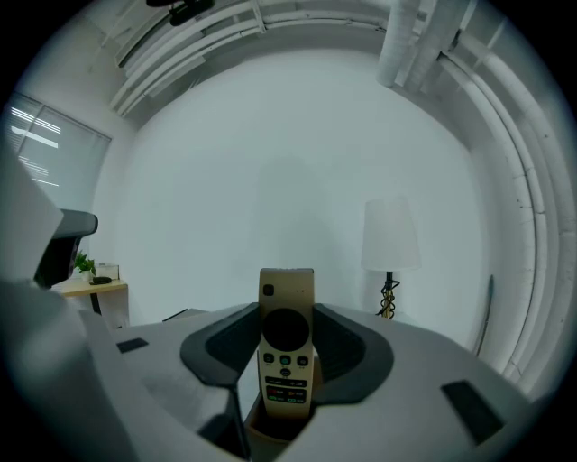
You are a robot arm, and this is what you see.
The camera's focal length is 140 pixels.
Measured from the camera, point (407, 286) is 38 centimeters away.
Point (214, 157) and point (260, 334) differ in depth, and the closer of them is point (260, 334).
Seen from the camera, point (271, 357) lies at a depth of 9 centimeters.
